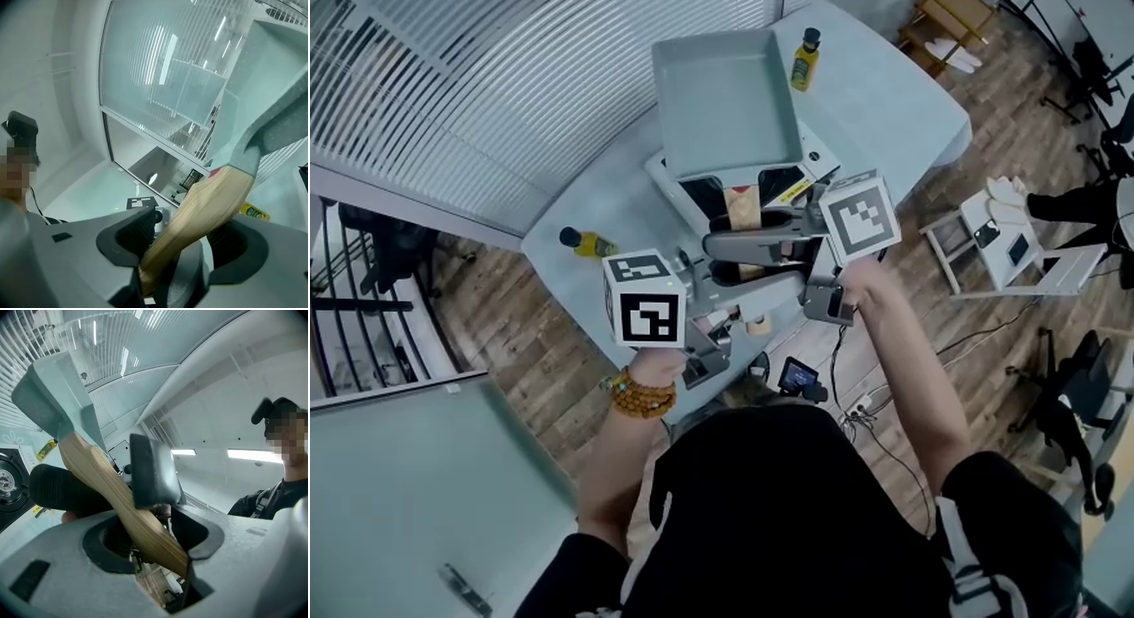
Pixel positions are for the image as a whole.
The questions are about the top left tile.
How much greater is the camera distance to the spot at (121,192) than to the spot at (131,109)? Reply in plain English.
Taking the spot at (131,109) as the reference, the spot at (121,192) is farther away by 57.4 cm.

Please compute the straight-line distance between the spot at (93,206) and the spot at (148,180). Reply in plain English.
The estimated distance from the spot at (148,180) to the spot at (93,206) is 268.8 cm.

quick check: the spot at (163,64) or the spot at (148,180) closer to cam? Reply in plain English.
Of the spot at (163,64) and the spot at (148,180), nearest the camera position is the spot at (163,64).

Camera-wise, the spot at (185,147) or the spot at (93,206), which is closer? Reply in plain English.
Looking at the spot at (185,147) and the spot at (93,206), what sits nearer the lens is the spot at (185,147).

